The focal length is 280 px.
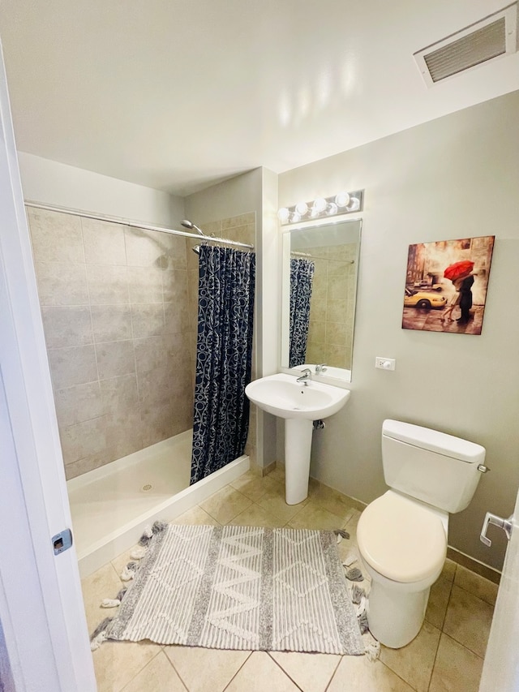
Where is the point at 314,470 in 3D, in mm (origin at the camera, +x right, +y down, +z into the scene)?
(442, 1002, 2264)

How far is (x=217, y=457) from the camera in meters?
2.27

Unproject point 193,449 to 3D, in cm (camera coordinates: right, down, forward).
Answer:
(-51, 79, 215)

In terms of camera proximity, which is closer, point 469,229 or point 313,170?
point 469,229

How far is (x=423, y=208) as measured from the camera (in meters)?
1.51

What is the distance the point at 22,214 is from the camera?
0.55 m

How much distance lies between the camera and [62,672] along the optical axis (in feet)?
2.15

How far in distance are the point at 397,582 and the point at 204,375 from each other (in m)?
1.56

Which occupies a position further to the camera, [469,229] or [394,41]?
[469,229]

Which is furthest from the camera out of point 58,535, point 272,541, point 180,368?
point 180,368

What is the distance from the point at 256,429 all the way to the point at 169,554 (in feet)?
3.31

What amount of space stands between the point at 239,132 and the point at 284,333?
4.47 feet

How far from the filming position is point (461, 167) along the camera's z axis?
1384mm

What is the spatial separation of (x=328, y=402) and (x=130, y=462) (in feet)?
6.02

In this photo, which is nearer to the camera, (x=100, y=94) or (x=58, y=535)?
(x=58, y=535)

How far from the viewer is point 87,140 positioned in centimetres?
162

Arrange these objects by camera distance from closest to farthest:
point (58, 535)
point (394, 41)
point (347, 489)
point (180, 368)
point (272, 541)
point (58, 535)
point (394, 41)
point (272, 541)
point (347, 489)
point (180, 368)

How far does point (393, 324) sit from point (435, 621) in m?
1.50

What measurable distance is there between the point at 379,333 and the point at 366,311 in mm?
159

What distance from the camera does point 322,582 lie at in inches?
60.1

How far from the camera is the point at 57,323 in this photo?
78.4 inches

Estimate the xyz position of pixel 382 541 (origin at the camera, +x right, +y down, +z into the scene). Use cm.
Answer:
(56, 88, 127)

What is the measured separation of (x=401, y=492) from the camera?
1.58m
